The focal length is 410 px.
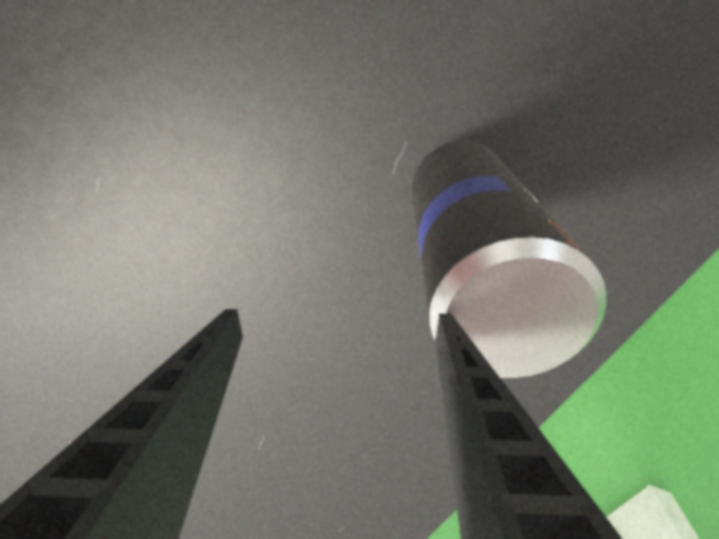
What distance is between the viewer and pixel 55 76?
0.741 ft

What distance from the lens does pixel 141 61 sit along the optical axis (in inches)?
8.63

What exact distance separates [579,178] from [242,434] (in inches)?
13.00

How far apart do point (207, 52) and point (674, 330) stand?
120.0 cm

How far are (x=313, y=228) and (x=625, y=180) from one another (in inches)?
7.25

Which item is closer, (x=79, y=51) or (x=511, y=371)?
(x=511, y=371)

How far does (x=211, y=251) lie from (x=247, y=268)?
26 millimetres

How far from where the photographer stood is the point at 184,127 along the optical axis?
23.5 cm

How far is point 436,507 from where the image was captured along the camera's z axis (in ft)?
1.309

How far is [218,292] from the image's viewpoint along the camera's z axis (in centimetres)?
29.0

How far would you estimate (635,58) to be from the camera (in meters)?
0.204

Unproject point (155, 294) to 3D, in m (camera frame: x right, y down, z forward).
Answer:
(-0.147, 0.018, 0.294)

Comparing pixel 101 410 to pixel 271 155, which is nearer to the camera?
pixel 271 155

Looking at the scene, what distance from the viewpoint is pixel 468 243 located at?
0.408ft

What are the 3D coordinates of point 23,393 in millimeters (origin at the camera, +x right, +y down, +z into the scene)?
(-292, 108, 356)

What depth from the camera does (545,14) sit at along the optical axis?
0.647 ft

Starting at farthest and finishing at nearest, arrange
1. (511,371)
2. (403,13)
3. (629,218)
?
(629,218) → (403,13) → (511,371)

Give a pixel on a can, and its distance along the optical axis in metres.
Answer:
(502, 263), 0.115 metres
